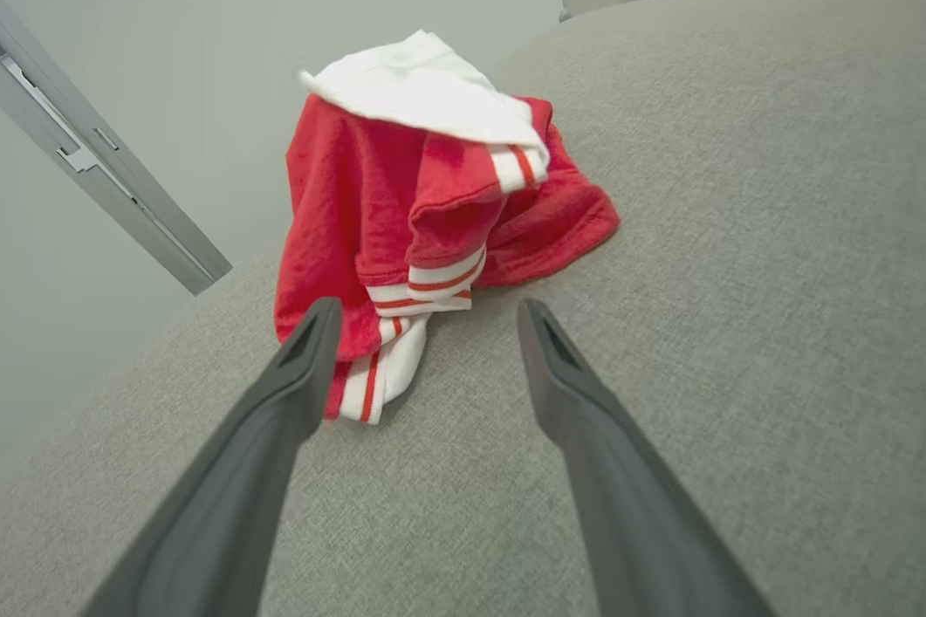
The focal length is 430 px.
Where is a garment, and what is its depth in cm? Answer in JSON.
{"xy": [446, 201], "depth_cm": 15.0}
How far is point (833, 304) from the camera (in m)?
0.159
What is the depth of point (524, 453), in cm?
16.0
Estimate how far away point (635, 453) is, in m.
0.066
